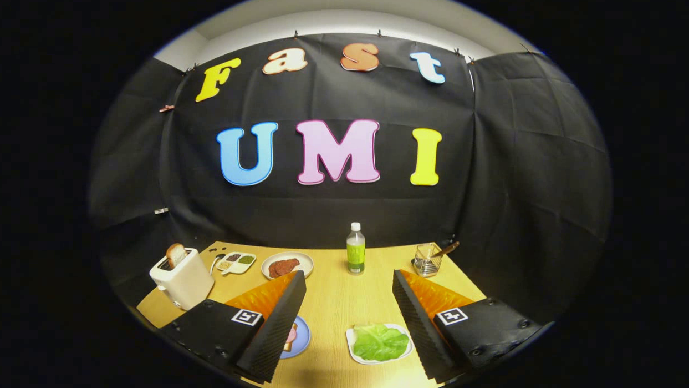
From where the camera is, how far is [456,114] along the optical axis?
73.2 centimetres

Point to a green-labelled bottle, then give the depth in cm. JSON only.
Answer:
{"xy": [356, 249], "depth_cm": 54.5}

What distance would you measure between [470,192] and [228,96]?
4.667 feet

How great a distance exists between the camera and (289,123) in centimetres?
71.7

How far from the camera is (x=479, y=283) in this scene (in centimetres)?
68.0

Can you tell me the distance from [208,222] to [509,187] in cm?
159.8

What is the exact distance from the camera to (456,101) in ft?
2.354

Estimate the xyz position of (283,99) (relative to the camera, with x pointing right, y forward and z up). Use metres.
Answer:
(-0.284, 0.695, 0.495)

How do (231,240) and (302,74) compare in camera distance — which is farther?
(231,240)

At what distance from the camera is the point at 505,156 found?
2.002 feet

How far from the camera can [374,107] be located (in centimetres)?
72.1

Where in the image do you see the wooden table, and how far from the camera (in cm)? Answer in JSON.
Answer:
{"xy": [331, 303], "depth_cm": 42.7}

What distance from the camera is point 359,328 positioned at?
0.317 meters

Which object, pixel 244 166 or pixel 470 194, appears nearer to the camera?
pixel 244 166

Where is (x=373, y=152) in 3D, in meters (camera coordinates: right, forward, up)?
(0.125, 0.758, 0.206)

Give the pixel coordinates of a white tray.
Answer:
(351, 342)

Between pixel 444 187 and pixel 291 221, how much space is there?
0.765 metres

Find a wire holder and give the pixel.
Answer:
(427,259)

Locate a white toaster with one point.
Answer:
(182, 280)

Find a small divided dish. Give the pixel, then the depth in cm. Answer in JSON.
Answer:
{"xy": [236, 262], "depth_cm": 59.8}

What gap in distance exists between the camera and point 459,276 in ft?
1.529

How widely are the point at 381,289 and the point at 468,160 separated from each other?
830mm
